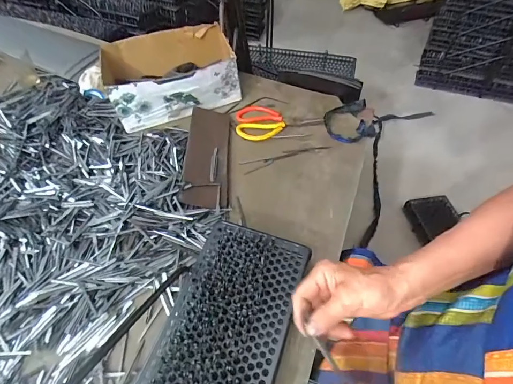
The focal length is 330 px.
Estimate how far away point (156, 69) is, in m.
0.718
